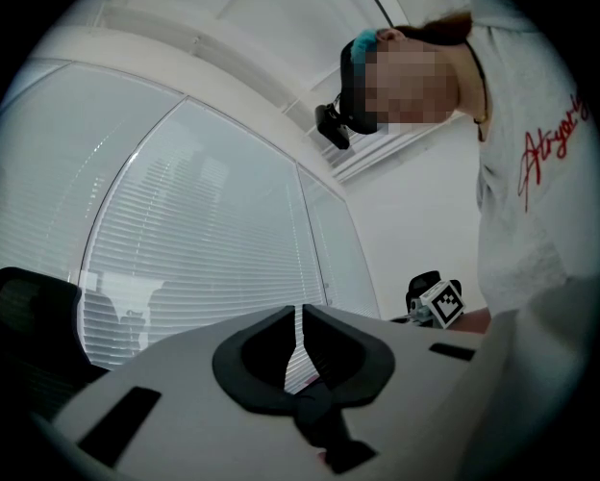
The z-distance from the camera to point (383, 175) is 2.0 metres.
The distance from the camera to point (387, 227) comes out to 1.8 metres.
By my estimate, point (373, 234) is 1.9 metres from the camera.
